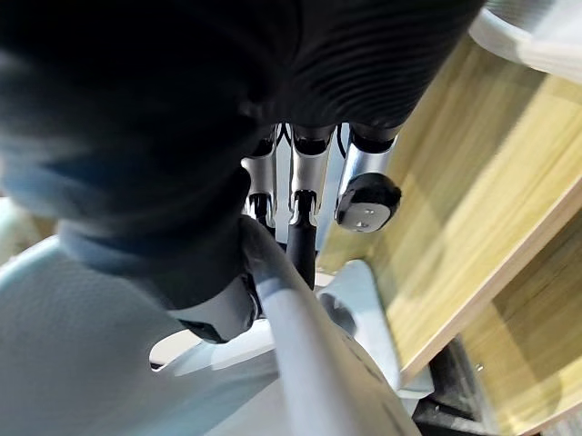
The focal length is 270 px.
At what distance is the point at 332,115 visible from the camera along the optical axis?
2.88 inches

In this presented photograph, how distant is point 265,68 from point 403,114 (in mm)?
49

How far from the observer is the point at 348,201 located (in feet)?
0.39

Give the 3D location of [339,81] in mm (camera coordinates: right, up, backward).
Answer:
(13, 33, -61)

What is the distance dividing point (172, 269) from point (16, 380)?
0.06 metres

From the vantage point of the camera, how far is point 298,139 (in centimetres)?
12.1

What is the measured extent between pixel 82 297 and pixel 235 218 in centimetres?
5.3

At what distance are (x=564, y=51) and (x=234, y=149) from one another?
7.76 inches

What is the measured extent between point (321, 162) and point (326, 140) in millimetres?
15

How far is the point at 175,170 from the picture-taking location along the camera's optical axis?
0.05 m

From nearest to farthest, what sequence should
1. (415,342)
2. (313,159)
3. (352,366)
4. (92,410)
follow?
1. (352,366)
2. (92,410)
3. (313,159)
4. (415,342)

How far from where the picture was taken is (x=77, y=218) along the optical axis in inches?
1.98

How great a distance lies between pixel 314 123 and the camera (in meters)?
0.07

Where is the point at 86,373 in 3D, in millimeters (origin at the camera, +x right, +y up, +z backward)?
(-64, -47, -89)

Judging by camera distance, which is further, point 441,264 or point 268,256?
point 441,264

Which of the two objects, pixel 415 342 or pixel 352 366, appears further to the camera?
pixel 415 342

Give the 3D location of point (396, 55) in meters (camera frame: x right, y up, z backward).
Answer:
(0.024, 0.036, -0.056)

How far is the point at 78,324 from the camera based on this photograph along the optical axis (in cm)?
8.3

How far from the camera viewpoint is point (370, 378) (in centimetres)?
6.5

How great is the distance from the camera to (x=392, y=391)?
0.239 feet

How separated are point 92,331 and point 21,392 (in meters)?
0.02

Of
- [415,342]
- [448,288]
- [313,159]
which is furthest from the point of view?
[415,342]

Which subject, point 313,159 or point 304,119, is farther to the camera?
point 313,159
